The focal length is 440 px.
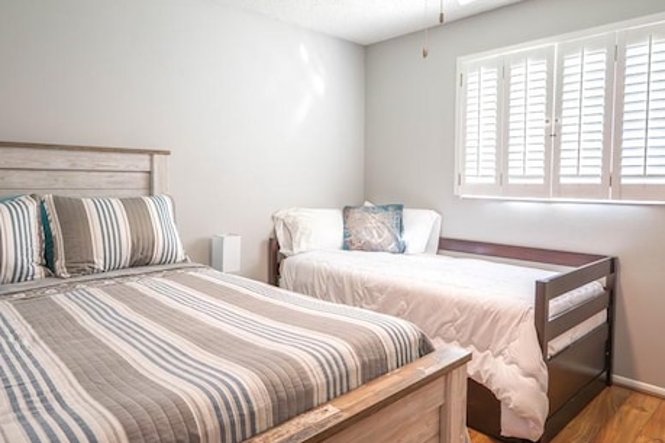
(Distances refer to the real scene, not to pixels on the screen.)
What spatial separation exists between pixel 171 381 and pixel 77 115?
205cm

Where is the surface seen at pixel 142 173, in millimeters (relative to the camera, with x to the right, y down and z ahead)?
(-1145, -297, 2663)

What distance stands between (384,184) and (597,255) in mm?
1739

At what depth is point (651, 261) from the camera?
245 centimetres

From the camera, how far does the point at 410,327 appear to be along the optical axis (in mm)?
1439

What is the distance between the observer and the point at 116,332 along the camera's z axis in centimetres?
129

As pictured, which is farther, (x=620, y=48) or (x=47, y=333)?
(x=620, y=48)

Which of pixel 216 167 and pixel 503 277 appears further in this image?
pixel 216 167

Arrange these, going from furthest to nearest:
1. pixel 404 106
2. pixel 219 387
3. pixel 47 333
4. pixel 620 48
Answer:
pixel 404 106
pixel 620 48
pixel 47 333
pixel 219 387

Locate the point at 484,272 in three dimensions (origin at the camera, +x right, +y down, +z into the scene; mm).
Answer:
(885, 295, 2584)

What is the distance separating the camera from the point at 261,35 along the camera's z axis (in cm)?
319

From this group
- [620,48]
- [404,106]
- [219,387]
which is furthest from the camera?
[404,106]

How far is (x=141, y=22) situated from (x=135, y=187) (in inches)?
39.3

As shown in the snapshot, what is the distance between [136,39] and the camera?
2.62 meters

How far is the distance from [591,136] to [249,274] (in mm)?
2438

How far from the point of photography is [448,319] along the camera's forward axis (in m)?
2.20

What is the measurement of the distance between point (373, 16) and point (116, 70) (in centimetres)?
177

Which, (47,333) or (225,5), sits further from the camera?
(225,5)

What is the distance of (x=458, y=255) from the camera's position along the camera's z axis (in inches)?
131

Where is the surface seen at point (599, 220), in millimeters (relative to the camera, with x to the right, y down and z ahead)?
(1579, -8, 2616)

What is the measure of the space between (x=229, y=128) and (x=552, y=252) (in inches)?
90.7

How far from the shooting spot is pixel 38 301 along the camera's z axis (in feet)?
5.25

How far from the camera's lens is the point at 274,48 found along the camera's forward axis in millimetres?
3280
